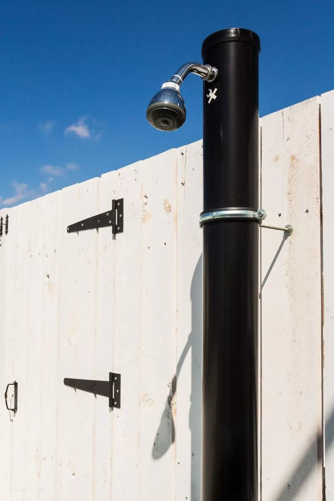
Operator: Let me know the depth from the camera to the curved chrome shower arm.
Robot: 5.7ft.
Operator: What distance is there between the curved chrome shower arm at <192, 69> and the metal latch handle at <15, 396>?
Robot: 7.4ft.
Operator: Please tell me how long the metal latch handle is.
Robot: 0.5ft.
